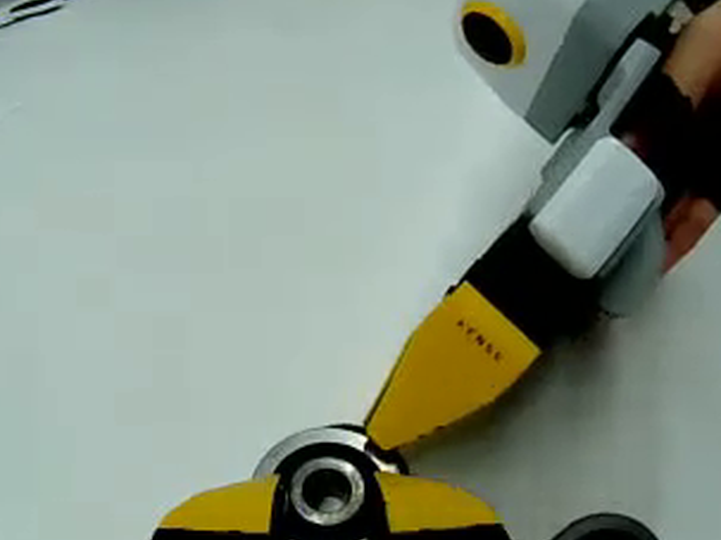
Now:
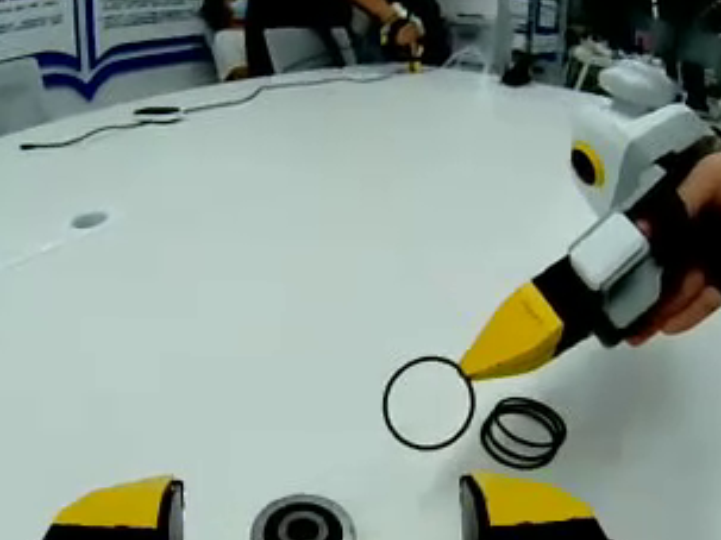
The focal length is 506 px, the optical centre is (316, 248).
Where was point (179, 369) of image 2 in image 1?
[92, 277]
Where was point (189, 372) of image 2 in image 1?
[104, 277]
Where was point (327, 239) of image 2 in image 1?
[245, 88]
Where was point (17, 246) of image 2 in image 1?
out of view
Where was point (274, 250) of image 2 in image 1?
[185, 111]
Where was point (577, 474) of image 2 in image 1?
[622, 328]
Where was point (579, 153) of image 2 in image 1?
moved
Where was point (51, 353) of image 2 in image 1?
out of view
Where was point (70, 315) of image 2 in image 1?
out of view
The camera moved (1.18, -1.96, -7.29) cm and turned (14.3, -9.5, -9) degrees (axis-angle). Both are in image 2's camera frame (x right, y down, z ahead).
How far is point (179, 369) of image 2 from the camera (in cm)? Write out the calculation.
Match in image 1: (92, 277)
Lens distortion: too large to triangulate
Estimated depth: about 29.7 cm
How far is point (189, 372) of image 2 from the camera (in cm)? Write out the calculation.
Match in image 1: (104, 277)
Lens distortion: too large to triangulate
Estimated depth: about 29.5 cm
